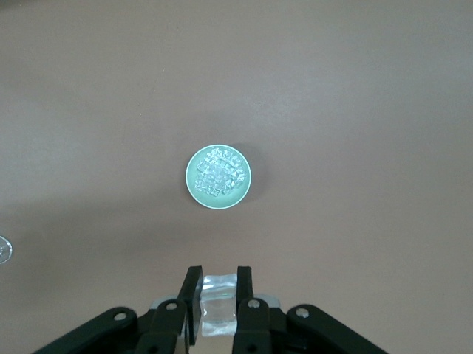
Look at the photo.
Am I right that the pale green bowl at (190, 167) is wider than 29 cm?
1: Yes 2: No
2

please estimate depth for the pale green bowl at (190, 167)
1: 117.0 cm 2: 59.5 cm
2

